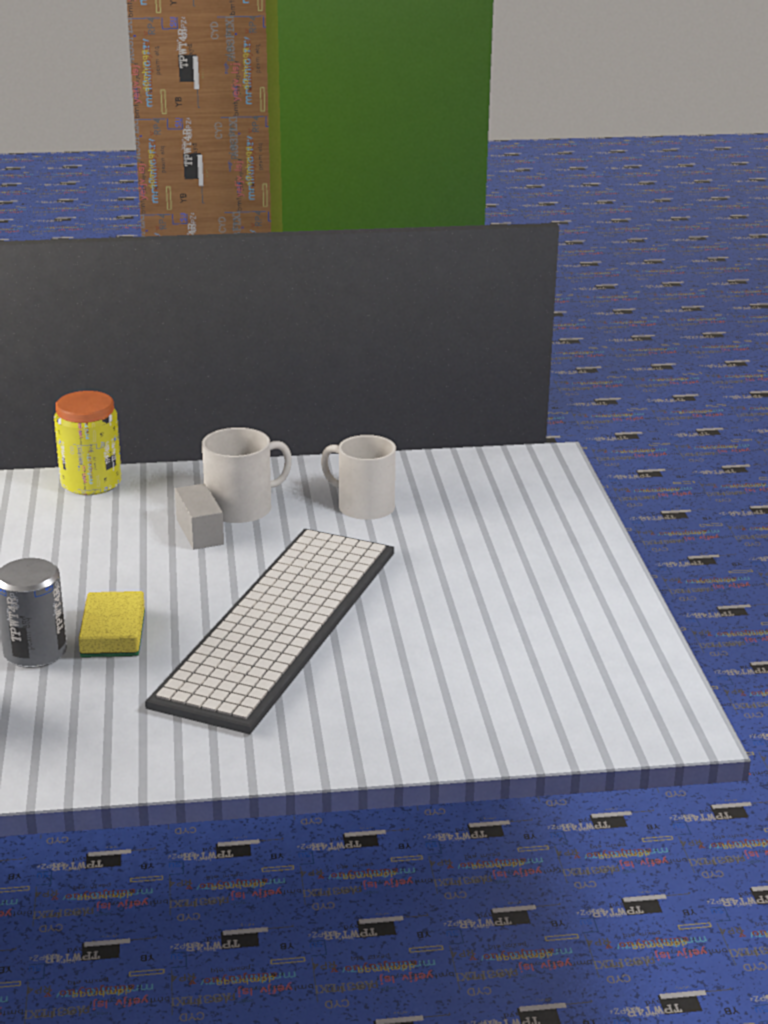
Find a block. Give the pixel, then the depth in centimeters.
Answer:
(199, 516), 213.2 centimeters

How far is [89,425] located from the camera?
7.326 feet

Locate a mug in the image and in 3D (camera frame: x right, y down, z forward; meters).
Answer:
[364, 476], at (-0.026, -0.048, 2.199)

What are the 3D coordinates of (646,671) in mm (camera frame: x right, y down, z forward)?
(306, 186, 1907)

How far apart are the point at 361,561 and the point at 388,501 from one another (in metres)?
0.162

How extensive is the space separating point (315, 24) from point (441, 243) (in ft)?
3.660

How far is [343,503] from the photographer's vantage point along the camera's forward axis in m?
2.237

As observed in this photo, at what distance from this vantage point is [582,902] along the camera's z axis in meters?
2.607

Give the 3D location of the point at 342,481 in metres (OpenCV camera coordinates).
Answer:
(-0.056, -0.041, 2.224)

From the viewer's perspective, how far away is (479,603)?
2.039 meters

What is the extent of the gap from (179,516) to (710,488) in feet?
6.514

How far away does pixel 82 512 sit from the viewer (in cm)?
224.1

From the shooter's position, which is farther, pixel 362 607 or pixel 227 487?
pixel 227 487

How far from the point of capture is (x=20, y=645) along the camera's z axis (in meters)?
1.884

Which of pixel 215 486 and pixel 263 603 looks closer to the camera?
pixel 263 603

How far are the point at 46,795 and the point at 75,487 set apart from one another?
673 mm

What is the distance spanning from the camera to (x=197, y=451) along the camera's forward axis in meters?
2.651

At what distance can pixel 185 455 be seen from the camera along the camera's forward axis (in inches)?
104.38

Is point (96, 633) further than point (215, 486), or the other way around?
point (215, 486)
